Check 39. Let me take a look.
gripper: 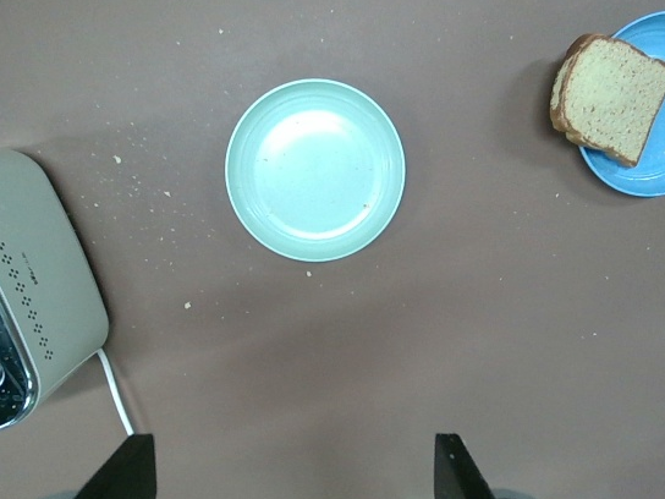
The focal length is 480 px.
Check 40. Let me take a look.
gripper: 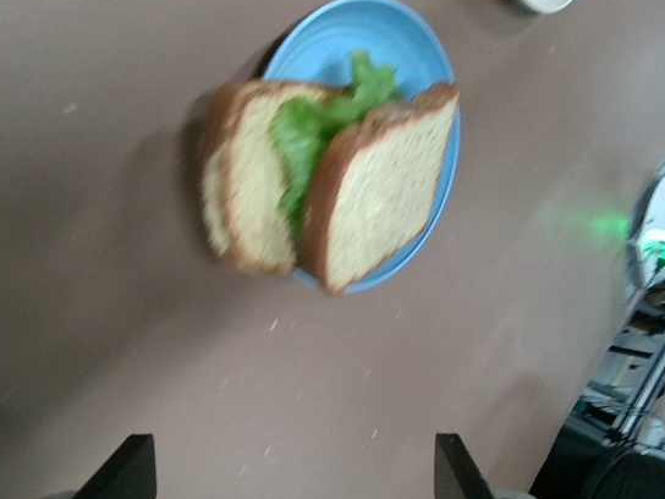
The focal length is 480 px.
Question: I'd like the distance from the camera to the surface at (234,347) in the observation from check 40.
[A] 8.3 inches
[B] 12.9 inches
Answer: B

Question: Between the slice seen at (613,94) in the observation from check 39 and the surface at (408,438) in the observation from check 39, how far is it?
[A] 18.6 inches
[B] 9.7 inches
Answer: A

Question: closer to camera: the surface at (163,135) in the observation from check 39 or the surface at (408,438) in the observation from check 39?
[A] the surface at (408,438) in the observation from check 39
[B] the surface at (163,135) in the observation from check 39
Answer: B

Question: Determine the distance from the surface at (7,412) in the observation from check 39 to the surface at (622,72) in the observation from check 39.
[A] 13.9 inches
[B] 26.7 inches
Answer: B

